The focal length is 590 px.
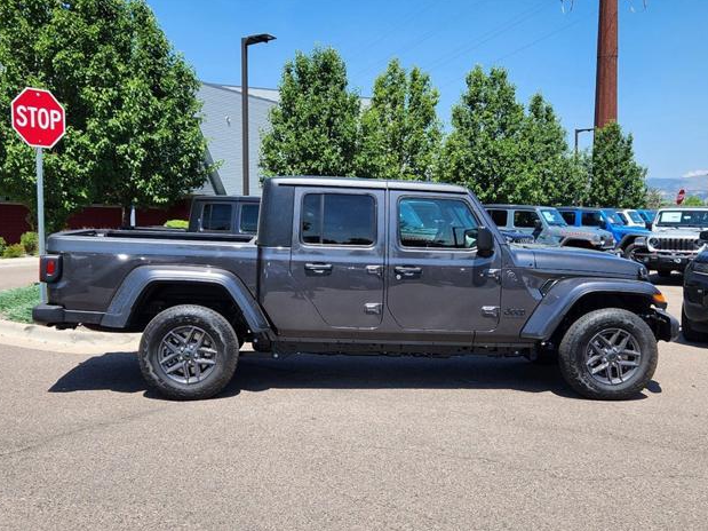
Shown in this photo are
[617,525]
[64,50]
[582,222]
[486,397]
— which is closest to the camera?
[617,525]

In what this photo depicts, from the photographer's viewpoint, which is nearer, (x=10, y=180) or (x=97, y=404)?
(x=97, y=404)

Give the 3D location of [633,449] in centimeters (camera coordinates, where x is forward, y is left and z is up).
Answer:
(424, -199, -131)

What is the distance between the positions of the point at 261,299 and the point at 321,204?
1.00 meters

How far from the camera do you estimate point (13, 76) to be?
1275cm

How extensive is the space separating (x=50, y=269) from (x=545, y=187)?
33.2 m

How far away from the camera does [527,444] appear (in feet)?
14.0

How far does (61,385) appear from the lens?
5580mm

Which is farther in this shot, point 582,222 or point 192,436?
point 582,222

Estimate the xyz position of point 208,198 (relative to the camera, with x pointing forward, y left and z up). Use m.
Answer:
(11.33, 2.77, 1.28)

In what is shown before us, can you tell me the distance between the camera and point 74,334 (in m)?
7.32

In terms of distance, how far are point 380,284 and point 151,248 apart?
2.02 meters

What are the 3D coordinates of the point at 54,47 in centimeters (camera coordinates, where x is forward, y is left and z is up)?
(1279, 646, 470)

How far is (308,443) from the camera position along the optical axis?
4.23m

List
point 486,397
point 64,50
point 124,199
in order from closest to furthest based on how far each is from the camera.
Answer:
point 486,397 < point 64,50 < point 124,199

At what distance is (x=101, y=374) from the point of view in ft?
19.6

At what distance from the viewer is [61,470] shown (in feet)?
12.1

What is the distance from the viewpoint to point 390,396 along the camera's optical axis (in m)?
5.42

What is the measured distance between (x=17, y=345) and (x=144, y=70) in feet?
36.6

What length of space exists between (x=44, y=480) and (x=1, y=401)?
1.89 metres

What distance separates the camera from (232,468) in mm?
3780

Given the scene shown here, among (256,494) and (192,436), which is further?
(192,436)

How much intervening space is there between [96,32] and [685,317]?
1271 cm
